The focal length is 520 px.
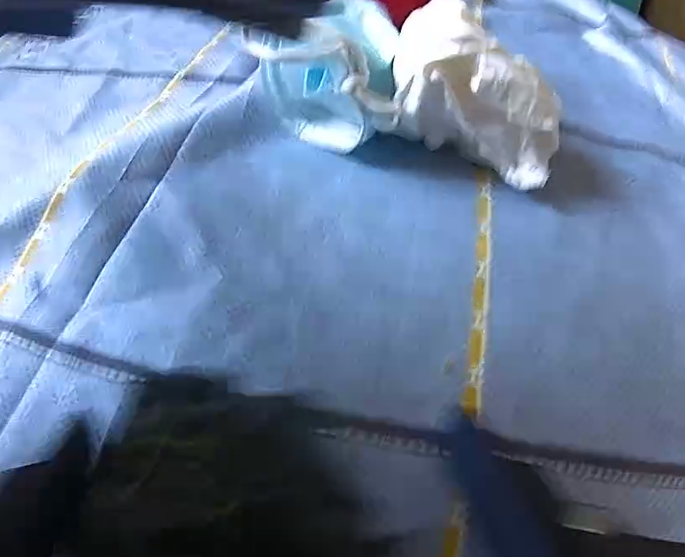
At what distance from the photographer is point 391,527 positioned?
11.6cm

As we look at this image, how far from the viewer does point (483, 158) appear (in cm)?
19.4

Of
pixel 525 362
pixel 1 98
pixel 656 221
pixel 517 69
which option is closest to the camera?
pixel 525 362

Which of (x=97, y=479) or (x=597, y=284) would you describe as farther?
(x=597, y=284)

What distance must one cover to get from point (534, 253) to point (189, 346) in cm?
12.0

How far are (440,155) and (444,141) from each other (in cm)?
1.5

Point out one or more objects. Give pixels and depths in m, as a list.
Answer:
- blue face mask (325, 85): 0.184 m
- blue-clothed table (282, 255): 0.169 m
- crumpled white tissue (477, 102): 0.171 m

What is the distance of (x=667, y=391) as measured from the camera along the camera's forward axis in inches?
5.62

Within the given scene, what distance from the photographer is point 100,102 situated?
0.753ft

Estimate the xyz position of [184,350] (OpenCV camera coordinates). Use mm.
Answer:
(-45, 21, 144)

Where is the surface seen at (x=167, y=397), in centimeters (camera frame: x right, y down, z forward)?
(-4.7, 3.3, 13.4)

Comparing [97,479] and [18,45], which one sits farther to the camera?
[18,45]

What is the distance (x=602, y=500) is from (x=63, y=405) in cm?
15.3

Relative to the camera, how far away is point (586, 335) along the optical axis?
6.10 inches

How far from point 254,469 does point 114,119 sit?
0.176 meters

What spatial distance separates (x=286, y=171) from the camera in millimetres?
197

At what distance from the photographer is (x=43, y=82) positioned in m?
0.245

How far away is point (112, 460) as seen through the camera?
0.395 feet
